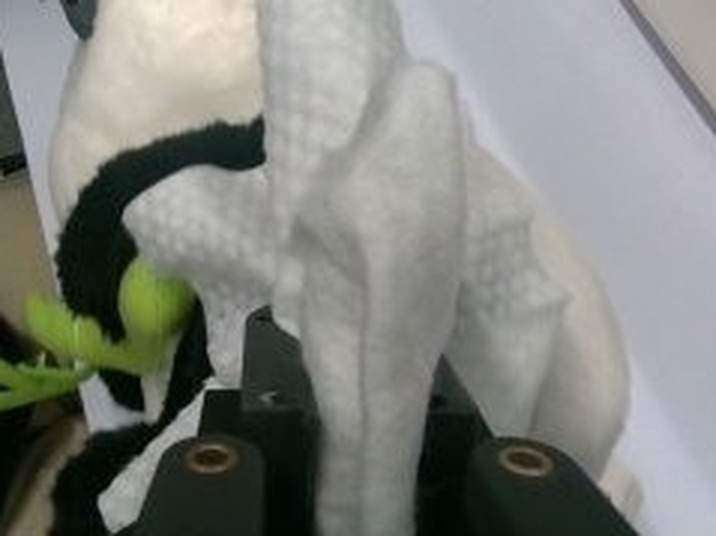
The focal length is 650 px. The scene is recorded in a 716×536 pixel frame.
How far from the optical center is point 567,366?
0.385ft

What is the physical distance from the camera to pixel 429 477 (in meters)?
0.079

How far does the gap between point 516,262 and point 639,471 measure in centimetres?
17.1

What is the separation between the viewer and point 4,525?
32.3 centimetres

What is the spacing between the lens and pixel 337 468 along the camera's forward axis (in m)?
0.078

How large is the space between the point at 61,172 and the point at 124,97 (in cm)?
3.1

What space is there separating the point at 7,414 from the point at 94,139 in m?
0.245

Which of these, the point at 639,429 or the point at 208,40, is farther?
the point at 639,429

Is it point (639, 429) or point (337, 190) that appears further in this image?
point (639, 429)

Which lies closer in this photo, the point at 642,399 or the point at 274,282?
the point at 274,282

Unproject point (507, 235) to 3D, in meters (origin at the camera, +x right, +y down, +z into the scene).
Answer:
(0.023, -0.005, 0.106)

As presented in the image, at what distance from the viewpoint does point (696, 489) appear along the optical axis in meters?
0.240

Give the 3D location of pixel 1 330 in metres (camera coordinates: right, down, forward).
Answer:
(-0.214, 0.037, 0.363)

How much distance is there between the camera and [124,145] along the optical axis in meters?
0.176

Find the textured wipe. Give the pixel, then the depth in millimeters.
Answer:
[363,291], 75 millimeters

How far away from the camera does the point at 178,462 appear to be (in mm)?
67

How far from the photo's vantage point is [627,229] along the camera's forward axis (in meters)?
0.290

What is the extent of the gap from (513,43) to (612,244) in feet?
0.380
